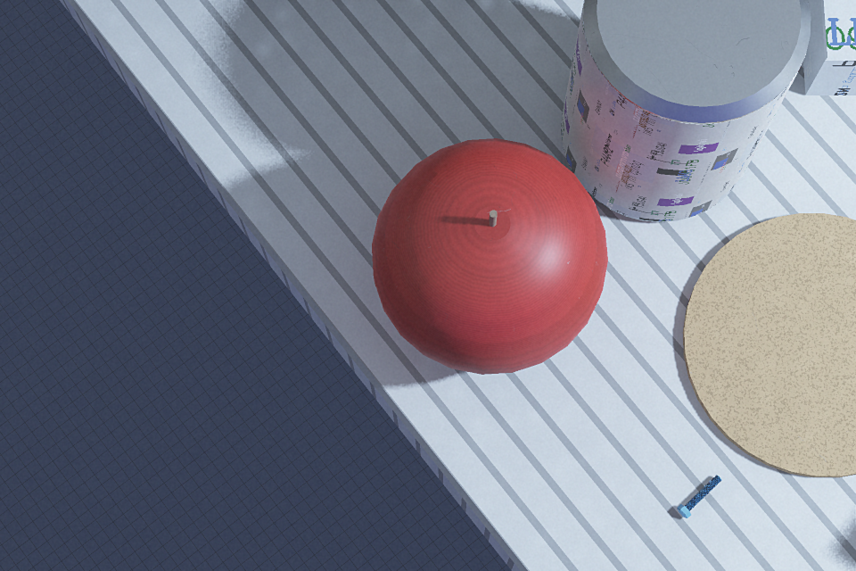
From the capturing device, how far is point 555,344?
552 millimetres

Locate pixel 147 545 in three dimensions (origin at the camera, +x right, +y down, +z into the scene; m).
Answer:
(-0.242, 0.225, 1.380)

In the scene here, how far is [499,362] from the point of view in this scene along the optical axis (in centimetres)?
55.0

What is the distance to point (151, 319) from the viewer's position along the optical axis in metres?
1.435

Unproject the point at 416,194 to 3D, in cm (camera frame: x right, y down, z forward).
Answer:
(-0.4, -3.1, 54.4)

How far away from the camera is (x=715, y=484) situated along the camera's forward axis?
58.2cm

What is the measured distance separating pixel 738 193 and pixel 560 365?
9.8 centimetres

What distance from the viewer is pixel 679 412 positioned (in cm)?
59.2

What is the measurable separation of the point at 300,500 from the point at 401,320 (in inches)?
33.93

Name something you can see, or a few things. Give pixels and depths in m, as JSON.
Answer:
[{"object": "bolt", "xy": [698, 497], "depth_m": 0.580}]

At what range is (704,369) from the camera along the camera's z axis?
0.592 m

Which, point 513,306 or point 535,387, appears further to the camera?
point 535,387

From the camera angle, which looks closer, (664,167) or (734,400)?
(664,167)

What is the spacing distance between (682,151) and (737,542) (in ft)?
0.484

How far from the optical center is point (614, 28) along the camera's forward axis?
20.26 inches

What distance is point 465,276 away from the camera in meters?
0.530

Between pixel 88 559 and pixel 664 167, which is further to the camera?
pixel 88 559

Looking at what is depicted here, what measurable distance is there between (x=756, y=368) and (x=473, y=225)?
0.133 meters
